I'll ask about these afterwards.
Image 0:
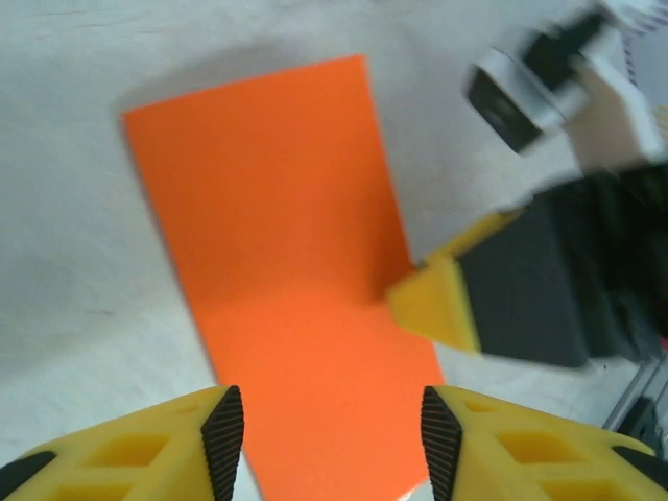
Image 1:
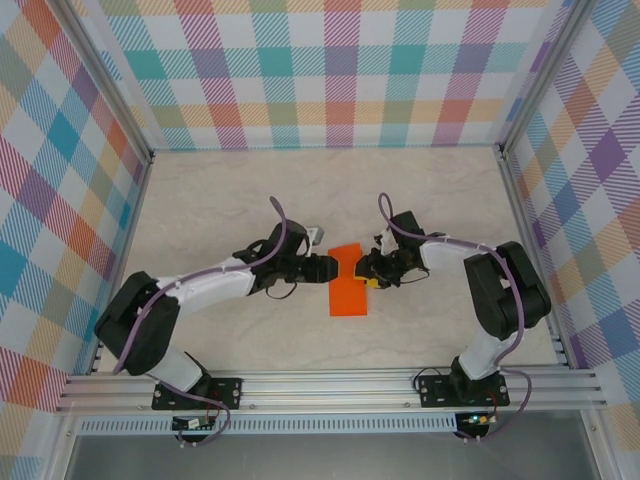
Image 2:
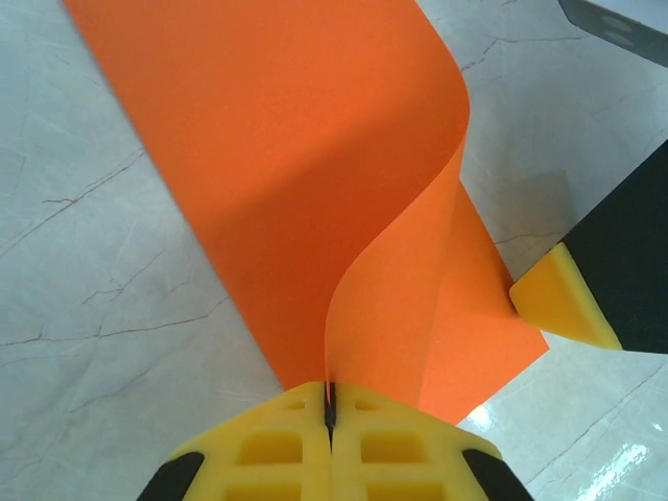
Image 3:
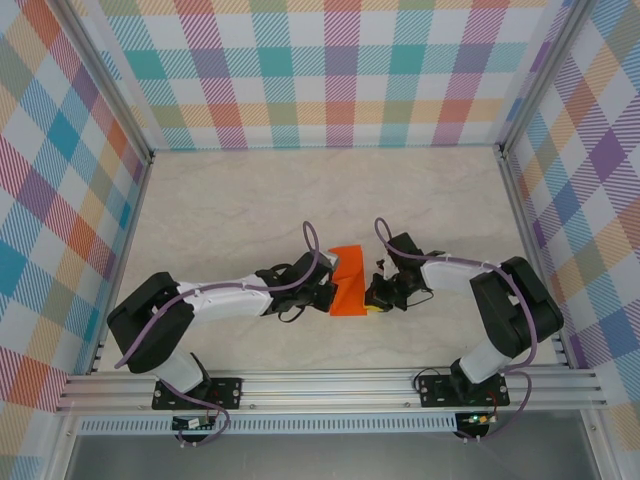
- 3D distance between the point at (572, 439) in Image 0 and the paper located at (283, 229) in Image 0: 4.8 inches
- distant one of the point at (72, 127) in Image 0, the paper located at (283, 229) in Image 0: The paper located at (283, 229) in Image 0
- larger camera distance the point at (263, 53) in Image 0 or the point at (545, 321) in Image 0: The point at (263, 53) in Image 0
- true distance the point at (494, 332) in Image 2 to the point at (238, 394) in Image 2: 3.7 inches
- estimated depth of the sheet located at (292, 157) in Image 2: 5.4 inches
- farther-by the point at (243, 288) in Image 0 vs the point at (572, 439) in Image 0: 3.8 inches
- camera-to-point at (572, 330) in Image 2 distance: 5.0 inches
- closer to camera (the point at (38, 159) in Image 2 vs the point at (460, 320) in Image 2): The point at (38, 159) in Image 2
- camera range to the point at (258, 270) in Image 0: 6.4 inches
